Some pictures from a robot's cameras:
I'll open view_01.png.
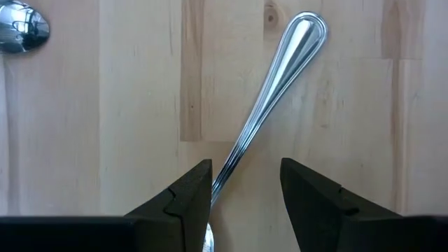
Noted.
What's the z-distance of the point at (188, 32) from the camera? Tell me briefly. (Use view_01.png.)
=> Estimated at 0.121 m.
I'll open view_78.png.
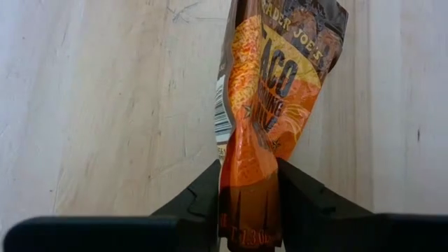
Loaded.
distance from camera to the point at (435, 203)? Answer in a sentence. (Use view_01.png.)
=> It's roughly 0.125 m from the lens.
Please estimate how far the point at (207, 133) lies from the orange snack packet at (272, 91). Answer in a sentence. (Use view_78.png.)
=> The distance is about 0.041 m.
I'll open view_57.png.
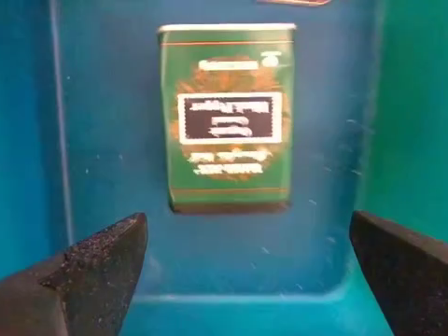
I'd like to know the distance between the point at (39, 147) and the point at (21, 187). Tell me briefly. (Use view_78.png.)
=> Around 0.021 m.
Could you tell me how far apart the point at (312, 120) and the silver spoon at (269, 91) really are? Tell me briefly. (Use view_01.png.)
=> 0.028 m
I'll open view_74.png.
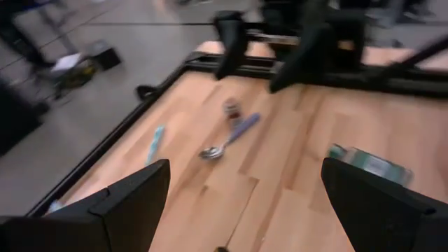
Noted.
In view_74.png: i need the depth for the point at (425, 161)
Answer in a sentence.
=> It's roughly 0.350 m from the lens.
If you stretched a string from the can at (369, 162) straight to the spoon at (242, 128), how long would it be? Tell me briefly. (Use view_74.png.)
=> About 0.237 m apart.
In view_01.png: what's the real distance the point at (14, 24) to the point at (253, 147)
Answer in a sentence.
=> The distance is about 0.142 m.
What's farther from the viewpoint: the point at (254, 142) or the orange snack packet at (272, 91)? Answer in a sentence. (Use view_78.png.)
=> I think the orange snack packet at (272, 91).
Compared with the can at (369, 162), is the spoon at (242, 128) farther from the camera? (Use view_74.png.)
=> yep
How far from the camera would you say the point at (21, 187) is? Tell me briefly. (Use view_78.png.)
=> 0.112 m or so.
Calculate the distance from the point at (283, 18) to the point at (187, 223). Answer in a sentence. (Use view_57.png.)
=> They're about 0.129 m apart.
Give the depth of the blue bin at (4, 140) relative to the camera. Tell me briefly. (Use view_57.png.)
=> Estimated at 0.142 m.
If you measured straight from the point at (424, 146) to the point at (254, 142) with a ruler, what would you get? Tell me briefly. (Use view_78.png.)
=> About 0.111 m apart.
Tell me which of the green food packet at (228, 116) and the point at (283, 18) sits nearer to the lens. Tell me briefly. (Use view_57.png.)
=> Looks like the green food packet at (228, 116).
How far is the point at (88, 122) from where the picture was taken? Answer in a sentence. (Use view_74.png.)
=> The camera is 2.231 m from the point at (88, 122).
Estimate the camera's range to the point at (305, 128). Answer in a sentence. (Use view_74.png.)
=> I'd estimate 0.447 m.
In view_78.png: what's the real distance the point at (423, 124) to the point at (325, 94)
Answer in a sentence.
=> I'd say 0.058 m.
